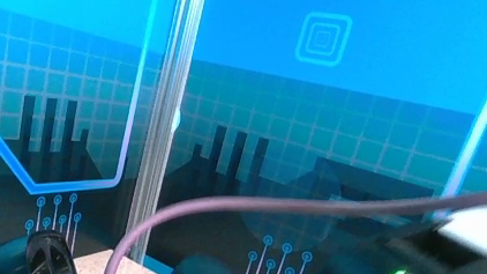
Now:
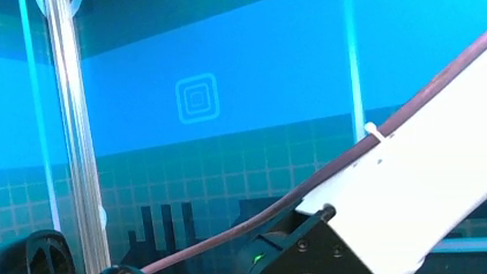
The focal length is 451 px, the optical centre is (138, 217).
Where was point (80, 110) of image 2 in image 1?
[196, 4]
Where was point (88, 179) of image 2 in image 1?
[176, 78]
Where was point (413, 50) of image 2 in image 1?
out of view
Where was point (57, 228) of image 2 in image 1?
[131, 115]
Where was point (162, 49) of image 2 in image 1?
out of view
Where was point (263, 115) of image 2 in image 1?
[383, 82]
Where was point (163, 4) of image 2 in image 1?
out of view
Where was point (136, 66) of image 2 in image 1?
out of view
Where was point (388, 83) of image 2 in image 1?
out of view
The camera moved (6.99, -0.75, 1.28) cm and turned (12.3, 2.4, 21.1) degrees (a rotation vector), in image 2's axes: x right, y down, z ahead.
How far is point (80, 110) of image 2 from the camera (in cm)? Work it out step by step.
In image 1: (196, 4)
Lens distortion: small
Corrected for the turn = (196, 4) rotated by (-12.3, -2.4, -21.1) degrees = (116, 109)
Shift in x = 116 − 80 = 36 px
Pixels from centre = 116 − 138 = -22 px
Depth = (focal length × move right − pixels from centre × move ahead) / shift = (451 × 6.99 − (-22) × 1.28) / 36 = (3152.49 − (-28.16)) / 36 = 3180.65 / 36 = 88.4 cm
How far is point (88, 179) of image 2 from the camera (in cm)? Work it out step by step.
In image 1: (176, 78)
Lens distortion: small
Corrected for the turn = (176, 78) rotated by (-12.3, -2.4, -21.1) degrees = (123, 176)
Shift in x = 123 − 88 = 35 px
Pixels from centre = 123 − 138 = -15 px
Depth = (focal length × move right − pixels from centre × move ahead) / shift = (451 × 6.99 − (-15) × 1.28) / 35 = (3152.49 − (-19.2)) / 35 = 3171.69 / 35 = 90.6 cm
